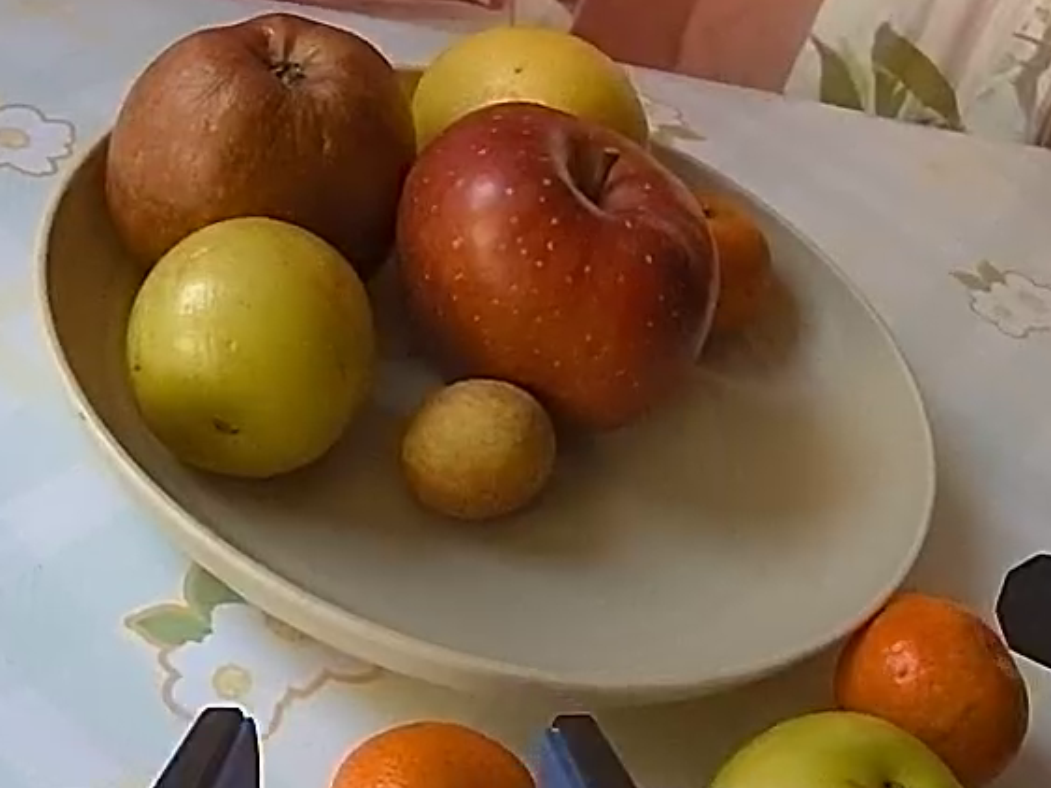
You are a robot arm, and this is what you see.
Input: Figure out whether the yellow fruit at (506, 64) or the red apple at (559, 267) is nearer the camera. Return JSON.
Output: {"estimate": "red apple"}
